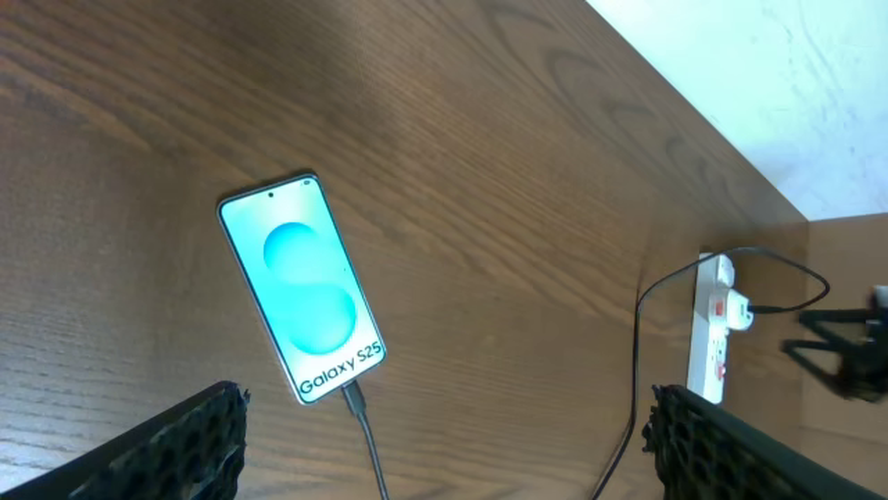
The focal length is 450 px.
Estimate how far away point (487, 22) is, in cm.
42.7
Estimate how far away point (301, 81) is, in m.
0.318
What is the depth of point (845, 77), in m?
0.556
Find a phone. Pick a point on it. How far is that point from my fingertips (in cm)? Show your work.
Where the fingertips would meet: at (443, 410), depth ≈ 9.5 cm
Phone: at (275, 220), depth ≈ 29.5 cm
Ahead = object depth − fingertip depth = 29.5 − 9.5 = 20.0 cm
Right of the fingertips ≈ -11.2 cm
Down from the fingertips ≈ -5.4 cm
Distance = √(ahead² + right² + down²) = √(20.0² + (-11.2)² + (-5.4)²) = 23.5 cm
